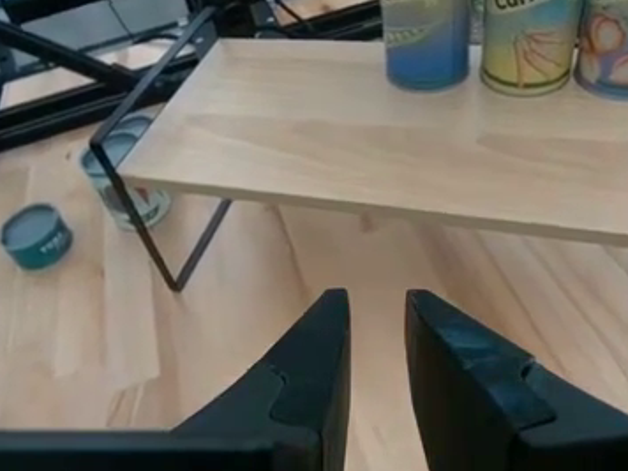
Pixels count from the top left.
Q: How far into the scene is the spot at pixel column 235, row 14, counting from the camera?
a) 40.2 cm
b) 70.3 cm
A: b
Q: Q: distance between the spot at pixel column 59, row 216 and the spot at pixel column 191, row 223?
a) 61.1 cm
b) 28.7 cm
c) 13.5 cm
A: c
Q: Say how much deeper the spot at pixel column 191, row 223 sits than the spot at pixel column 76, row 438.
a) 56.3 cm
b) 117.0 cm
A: a
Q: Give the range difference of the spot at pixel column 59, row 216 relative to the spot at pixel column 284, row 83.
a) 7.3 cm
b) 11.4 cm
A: b
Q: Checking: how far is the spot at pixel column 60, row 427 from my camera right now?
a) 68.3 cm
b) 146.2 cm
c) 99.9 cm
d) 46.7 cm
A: d
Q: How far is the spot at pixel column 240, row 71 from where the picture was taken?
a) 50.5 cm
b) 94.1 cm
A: a
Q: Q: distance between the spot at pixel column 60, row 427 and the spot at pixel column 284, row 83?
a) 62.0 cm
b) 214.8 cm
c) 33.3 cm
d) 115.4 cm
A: c
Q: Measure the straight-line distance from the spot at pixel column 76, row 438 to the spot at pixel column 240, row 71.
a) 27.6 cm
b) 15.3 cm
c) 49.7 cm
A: c
